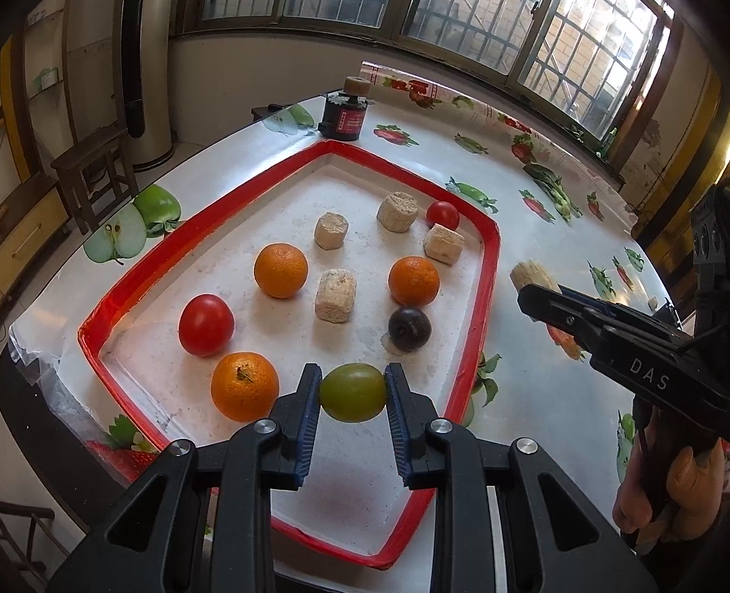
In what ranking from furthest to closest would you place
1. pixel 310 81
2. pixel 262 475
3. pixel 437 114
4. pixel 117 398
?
1. pixel 310 81
2. pixel 437 114
3. pixel 117 398
4. pixel 262 475

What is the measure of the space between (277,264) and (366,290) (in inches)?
2.71

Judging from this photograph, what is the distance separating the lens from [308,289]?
0.193 meters

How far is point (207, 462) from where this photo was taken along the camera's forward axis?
2.45 inches

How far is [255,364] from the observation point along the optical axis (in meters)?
0.125

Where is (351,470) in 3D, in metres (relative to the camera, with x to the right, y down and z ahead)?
(-0.006, 0.092, 0.132)

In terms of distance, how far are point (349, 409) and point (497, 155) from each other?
61.1 cm

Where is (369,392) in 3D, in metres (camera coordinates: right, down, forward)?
(0.002, 0.037, 0.106)

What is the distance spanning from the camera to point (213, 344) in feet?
0.443

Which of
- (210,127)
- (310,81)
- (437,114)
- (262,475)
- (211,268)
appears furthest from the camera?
(210,127)

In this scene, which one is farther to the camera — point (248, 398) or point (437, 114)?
point (437, 114)

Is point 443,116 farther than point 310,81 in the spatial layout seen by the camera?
No

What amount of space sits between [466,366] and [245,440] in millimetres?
136

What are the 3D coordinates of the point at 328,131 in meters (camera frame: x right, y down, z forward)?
(-0.047, -0.224, 0.342)

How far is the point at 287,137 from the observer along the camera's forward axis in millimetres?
317

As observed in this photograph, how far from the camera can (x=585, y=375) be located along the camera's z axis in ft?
0.724

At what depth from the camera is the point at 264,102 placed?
1.275 metres

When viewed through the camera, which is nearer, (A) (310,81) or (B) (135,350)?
(B) (135,350)

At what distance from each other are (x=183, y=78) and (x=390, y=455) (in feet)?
6.967

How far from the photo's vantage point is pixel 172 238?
15.5 centimetres

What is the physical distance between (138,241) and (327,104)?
0.955 feet

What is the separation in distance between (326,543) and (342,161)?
0.326 metres

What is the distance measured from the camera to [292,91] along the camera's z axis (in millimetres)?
1209
